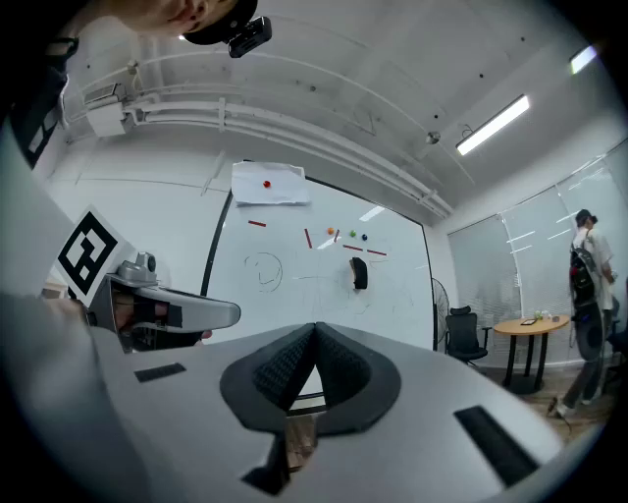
Query: What's the z-distance of the point at column 396, row 197 from the camera, in mm?
Result: 2173
Query: depth from camera for the point at column 250, row 327
(in mm)
Result: 406
Query: Compute the depth of the point at column 418, row 132 in camera coordinates. (in mm)
Result: 1772
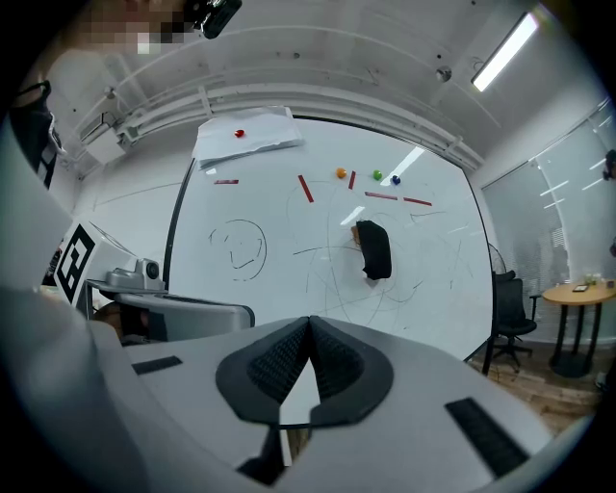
Query: What's the z-distance of the point at column 275, row 121 from the camera, in mm?
Result: 379
Query: depth from camera for the point at column 317, row 311
(in mm)
Result: 276
Query: Compute the depth of the point at column 403, row 314 in camera coordinates. (in mm)
Result: 297
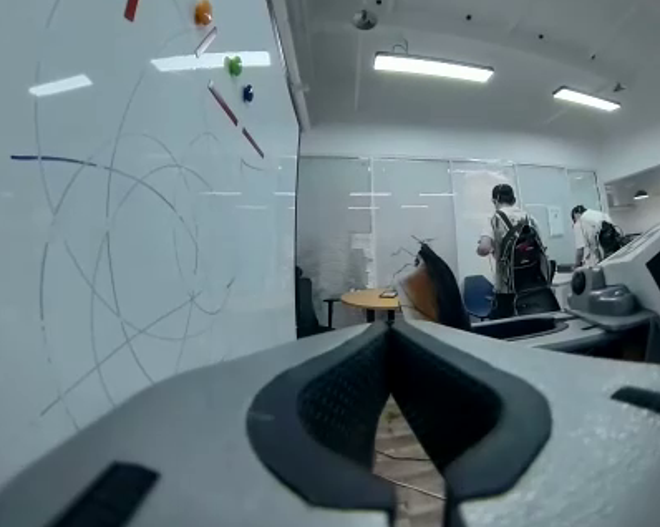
Query: What's the z-distance of the point at column 363, row 295 from the camera, in mm?
Result: 2572
Query: depth from camera for the point at column 461, row 239
(in mm)
Result: 2999
Query: Compute the depth of the point at column 363, row 12 in camera coordinates. (in mm)
Result: 1259
